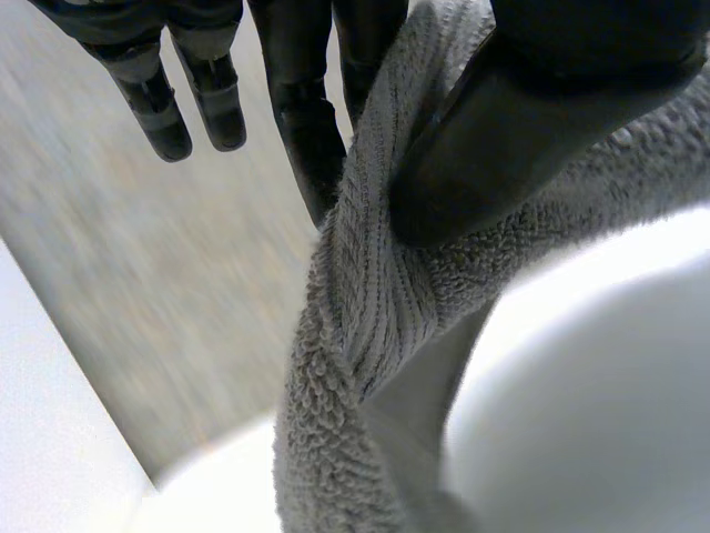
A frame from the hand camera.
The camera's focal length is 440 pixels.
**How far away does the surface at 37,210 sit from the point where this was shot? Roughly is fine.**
Depth: 0.57 metres.

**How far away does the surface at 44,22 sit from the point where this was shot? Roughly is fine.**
Depth: 0.55 metres.

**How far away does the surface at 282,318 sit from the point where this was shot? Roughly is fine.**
Depth: 0.64 metres.

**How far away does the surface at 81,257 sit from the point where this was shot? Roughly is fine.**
Depth: 0.59 metres.

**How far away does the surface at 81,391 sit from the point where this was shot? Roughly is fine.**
Depth: 0.56 metres.

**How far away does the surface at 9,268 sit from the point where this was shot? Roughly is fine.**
Depth: 0.54 metres.

